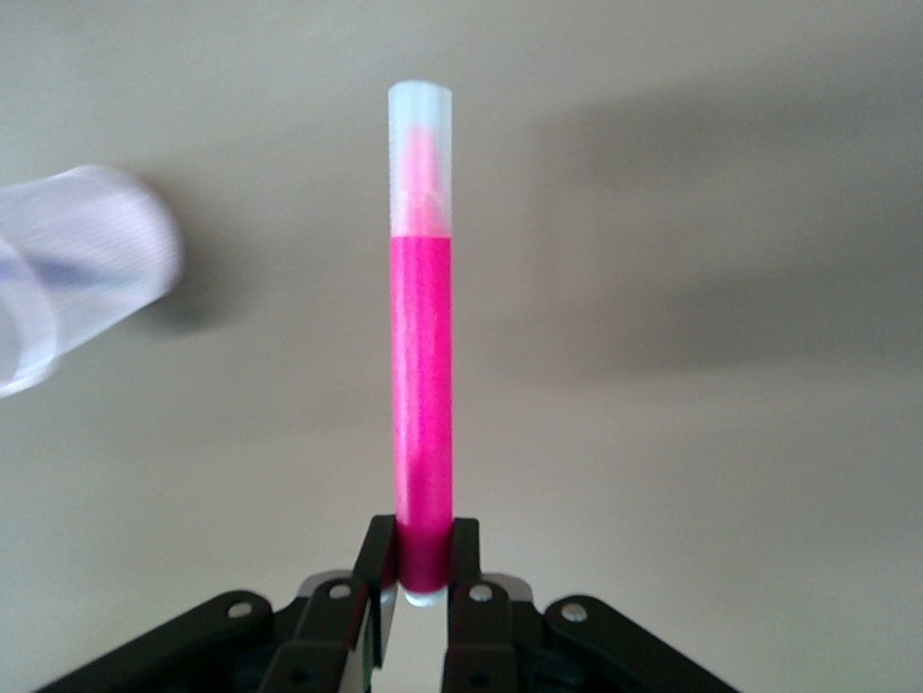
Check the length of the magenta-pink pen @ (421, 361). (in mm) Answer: About 136 millimetres
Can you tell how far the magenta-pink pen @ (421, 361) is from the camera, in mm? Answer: About 146 millimetres
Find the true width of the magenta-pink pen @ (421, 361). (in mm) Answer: About 16 millimetres
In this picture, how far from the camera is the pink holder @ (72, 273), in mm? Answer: About 242 millimetres
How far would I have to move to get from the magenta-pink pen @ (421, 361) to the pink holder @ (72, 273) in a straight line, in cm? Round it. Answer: About 19 centimetres
